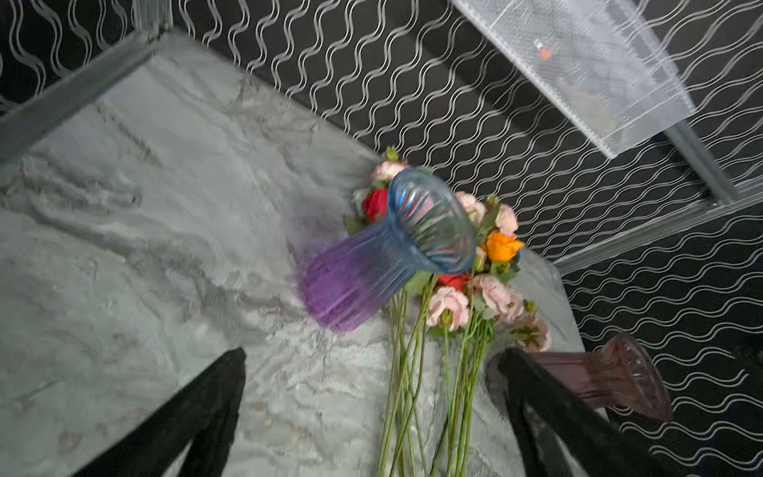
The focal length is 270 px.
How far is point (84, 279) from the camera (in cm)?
25.7
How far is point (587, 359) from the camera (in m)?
0.374
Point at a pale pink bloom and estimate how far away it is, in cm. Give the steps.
Position in the image: (449, 299)
Edge pixels: (430, 304), (468, 312)
Size in pixels = sqrt((468 - 430)^2 + (312 - 304)^2) = 39 px
Actual size: about 6.8 cm
Distance from the camera = focal length * actual size / size in pixels = 270 * 6.8 / 39 = 47.1 cm
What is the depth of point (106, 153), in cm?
31.6
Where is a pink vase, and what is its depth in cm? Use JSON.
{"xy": [613, 376], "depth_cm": 33.8}
